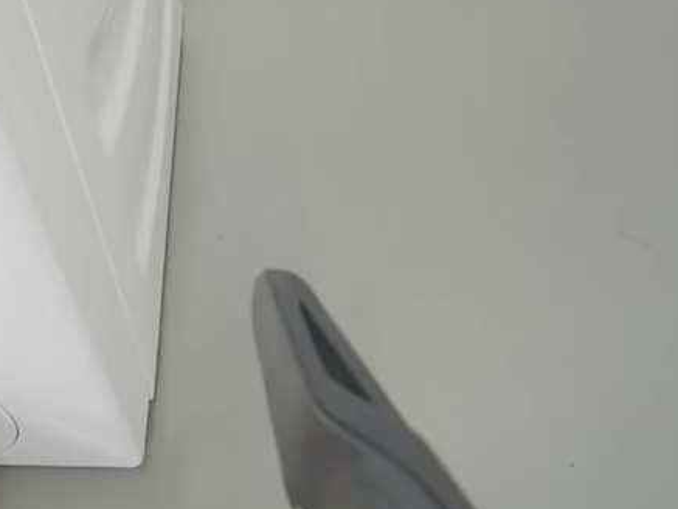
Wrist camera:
Q1. If I'm looking through this camera, how far away is the surface at (140, 463)?
Options: 399 millimeters | 562 millimeters
A1. 399 millimeters

Q2. Work out how far the surface at (137, 75) is from the surface at (447, 252).
Options: 74 millimeters | 128 millimeters | 223 millimeters | 42 millimeters
A2. 223 millimeters

Q3. Could you work out the distance between the surface at (604, 436) and the surface at (10, 394)?
Options: 299 millimeters | 464 millimeters
A3. 299 millimeters

Q4. How far off is the surface at (10, 394) from whoever took this picture?
Options: 1815 millimeters | 328 millimeters | 580 millimeters | 1026 millimeters
A4. 328 millimeters

Q5. Say whether the surface at (137, 75) is located less than 1000 millimeters from the camera that shot this.
Options: Yes | No
A5. Yes

